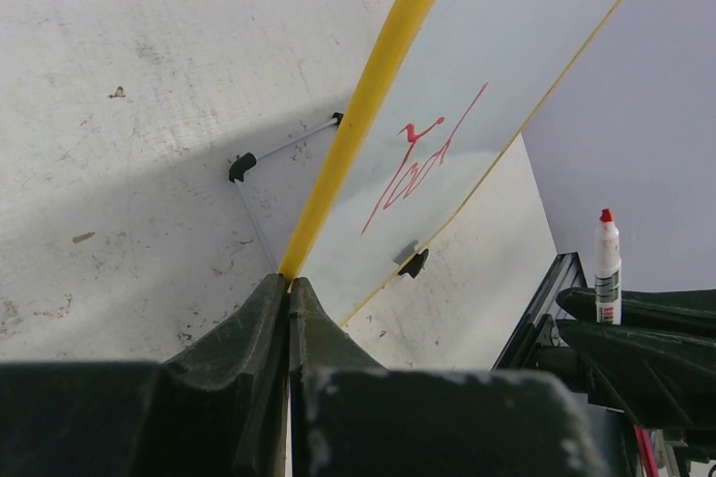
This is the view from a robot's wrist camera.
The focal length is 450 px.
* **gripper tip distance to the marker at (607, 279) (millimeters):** 145
